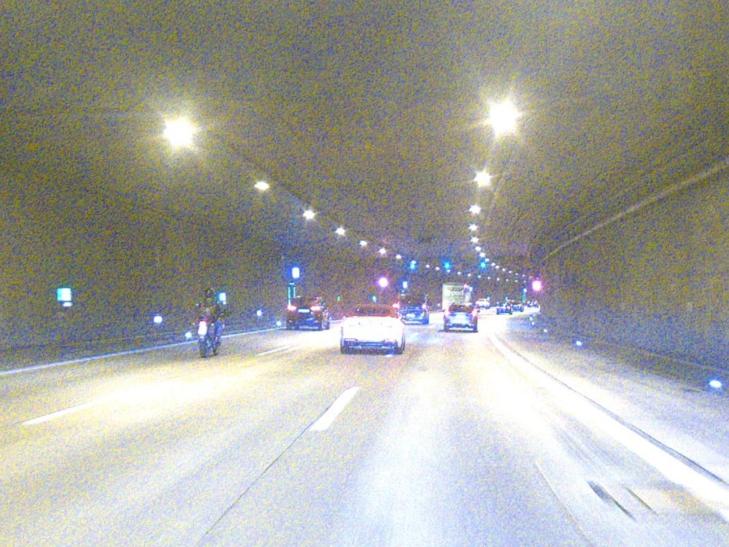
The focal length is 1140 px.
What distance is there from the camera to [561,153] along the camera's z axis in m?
29.4

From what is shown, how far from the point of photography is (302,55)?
21.6 m

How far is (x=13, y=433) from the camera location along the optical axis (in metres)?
13.1

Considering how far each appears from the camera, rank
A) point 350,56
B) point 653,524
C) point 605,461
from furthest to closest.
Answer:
1. point 350,56
2. point 605,461
3. point 653,524

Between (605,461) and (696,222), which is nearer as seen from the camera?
(605,461)

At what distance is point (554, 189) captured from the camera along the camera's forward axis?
127 feet

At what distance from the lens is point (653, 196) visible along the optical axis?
2906 centimetres

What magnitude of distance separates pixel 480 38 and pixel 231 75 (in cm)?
471

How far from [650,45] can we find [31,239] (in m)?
16.4

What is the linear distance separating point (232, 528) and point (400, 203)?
36.3m

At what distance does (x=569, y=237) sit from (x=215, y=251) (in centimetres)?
1617

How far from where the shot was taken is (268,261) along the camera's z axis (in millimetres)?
64411

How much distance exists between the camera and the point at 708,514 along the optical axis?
323 inches

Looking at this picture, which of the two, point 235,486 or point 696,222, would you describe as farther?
point 696,222

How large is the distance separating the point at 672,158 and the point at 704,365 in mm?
4542

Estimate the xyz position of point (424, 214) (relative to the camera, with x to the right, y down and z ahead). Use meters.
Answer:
(2.65, -2.44, 49.70)

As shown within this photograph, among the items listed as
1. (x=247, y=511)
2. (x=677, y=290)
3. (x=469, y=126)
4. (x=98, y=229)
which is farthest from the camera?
(x=98, y=229)

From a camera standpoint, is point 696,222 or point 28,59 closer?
point 28,59

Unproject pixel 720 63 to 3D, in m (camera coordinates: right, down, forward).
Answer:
(6.67, -3.74, 21.00)

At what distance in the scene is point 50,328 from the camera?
3069cm

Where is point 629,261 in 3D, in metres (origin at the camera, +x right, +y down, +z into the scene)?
(8.21, -0.36, 34.95)

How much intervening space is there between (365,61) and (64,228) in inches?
536

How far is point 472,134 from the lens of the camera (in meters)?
25.7
